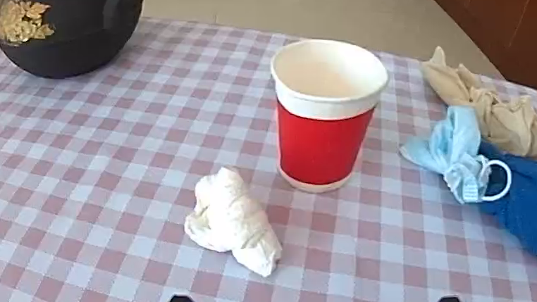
[request] If you scanned the image starting at its left edge, which would you reach last, the red paper cup or the black iron teapot?
[reply] the red paper cup
[request] Seen from the camera, in which direction would pushing the red paper cup sideways first bring it nearer to the black iron teapot: right or left?
[reply] left
